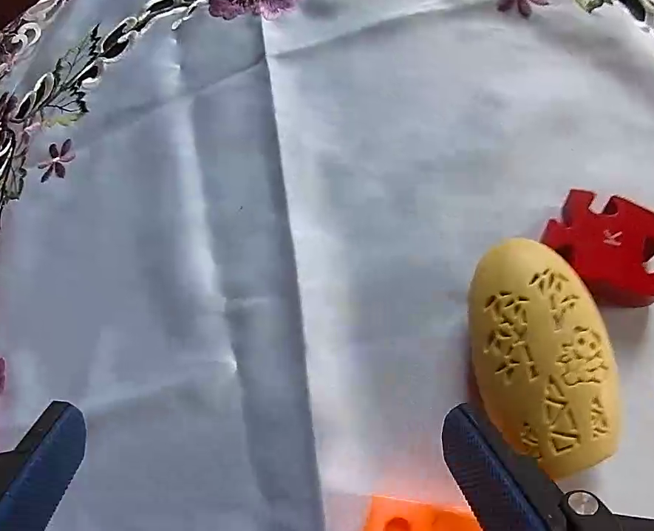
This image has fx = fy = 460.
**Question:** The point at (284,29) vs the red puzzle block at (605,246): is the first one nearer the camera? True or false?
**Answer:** false

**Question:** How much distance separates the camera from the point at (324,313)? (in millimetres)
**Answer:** 161 millimetres

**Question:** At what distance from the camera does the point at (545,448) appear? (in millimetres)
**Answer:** 108 millimetres

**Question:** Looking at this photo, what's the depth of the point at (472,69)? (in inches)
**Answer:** 7.0 inches

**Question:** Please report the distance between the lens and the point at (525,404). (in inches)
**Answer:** 4.5 inches

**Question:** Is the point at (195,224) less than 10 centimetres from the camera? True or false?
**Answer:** false

